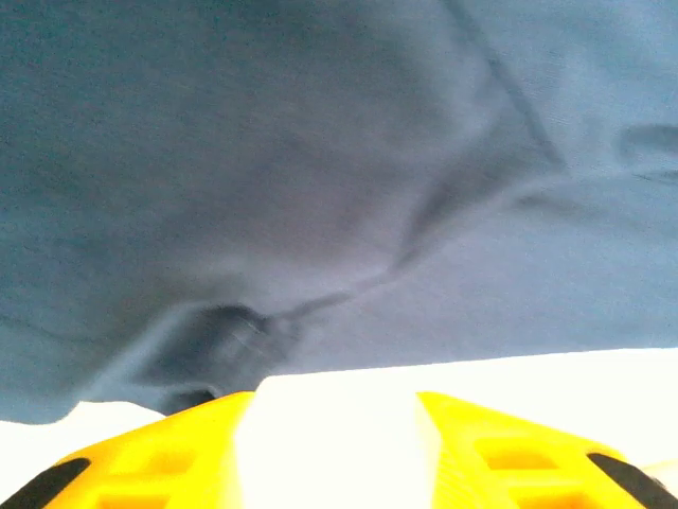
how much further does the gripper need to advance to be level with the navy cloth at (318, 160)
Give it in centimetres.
~4.7 centimetres
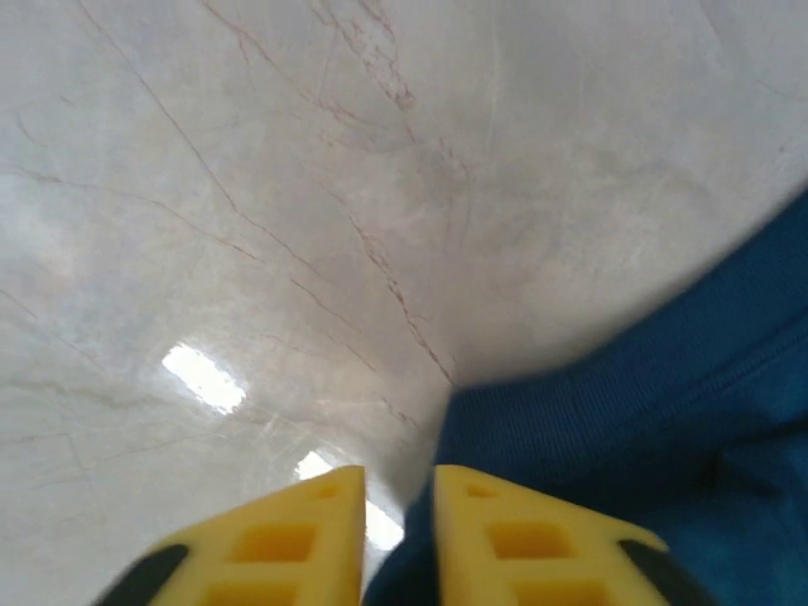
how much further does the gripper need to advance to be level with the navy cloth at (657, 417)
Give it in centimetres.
~1.2 centimetres
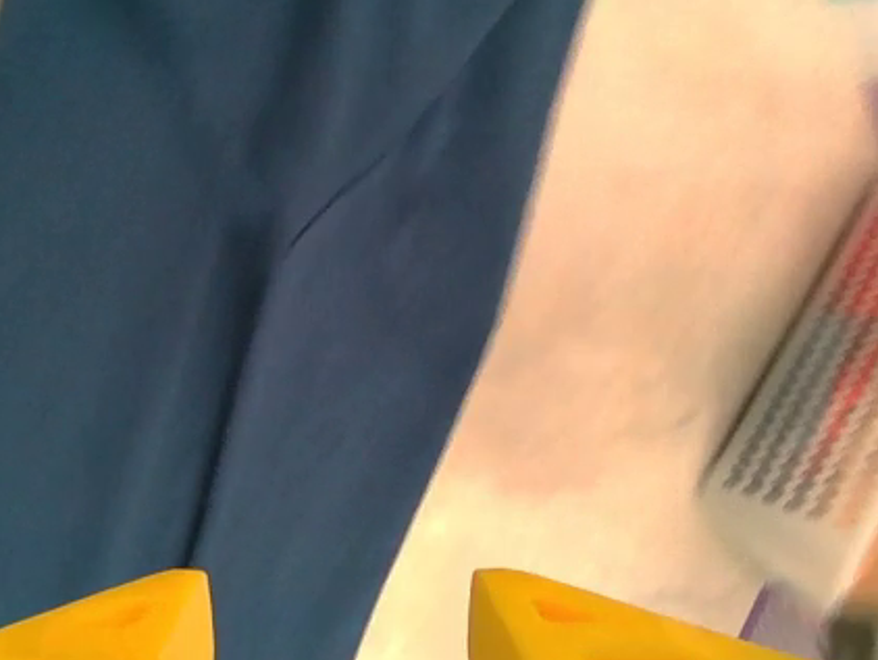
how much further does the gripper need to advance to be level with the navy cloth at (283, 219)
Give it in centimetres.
~18.9 centimetres
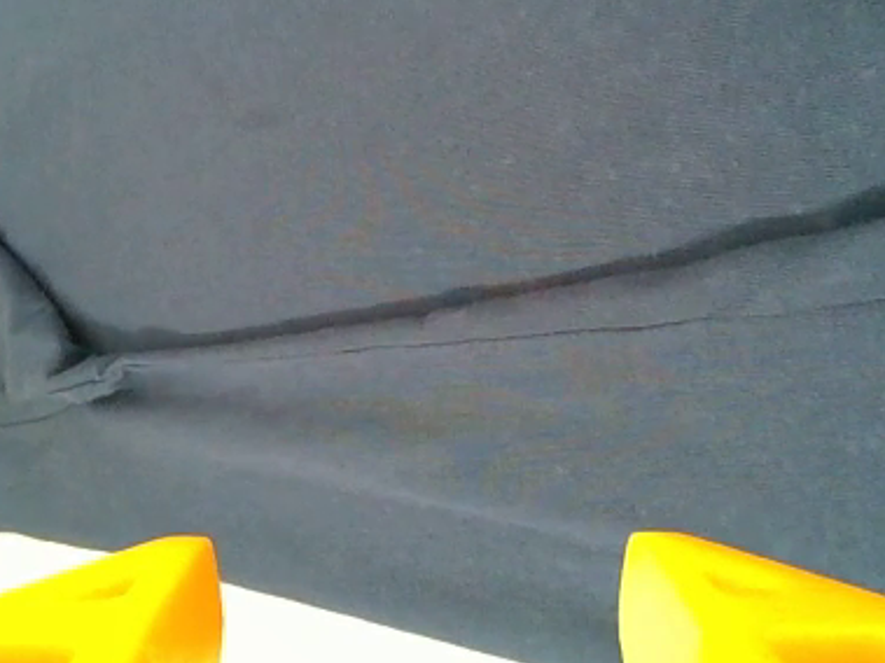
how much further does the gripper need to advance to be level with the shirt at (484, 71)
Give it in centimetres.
~13.6 centimetres
